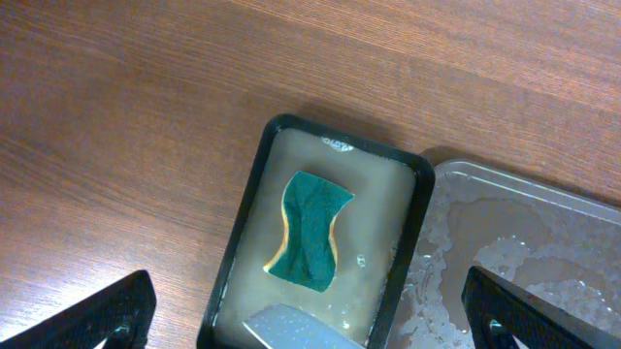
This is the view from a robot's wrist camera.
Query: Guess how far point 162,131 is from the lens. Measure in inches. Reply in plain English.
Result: From the lens, point 162,131 is about 14.4 inches away.
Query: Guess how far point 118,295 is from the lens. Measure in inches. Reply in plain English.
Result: From the lens, point 118,295 is about 3.1 inches away.
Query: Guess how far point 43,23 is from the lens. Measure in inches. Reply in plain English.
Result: From the lens, point 43,23 is about 14.6 inches away.
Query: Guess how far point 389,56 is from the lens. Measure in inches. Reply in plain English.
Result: From the lens, point 389,56 is about 15.1 inches away.
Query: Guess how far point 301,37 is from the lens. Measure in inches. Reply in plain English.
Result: From the lens, point 301,37 is about 15.0 inches away.
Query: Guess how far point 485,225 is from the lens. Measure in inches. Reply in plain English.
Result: From the lens, point 485,225 is about 14.6 inches away.
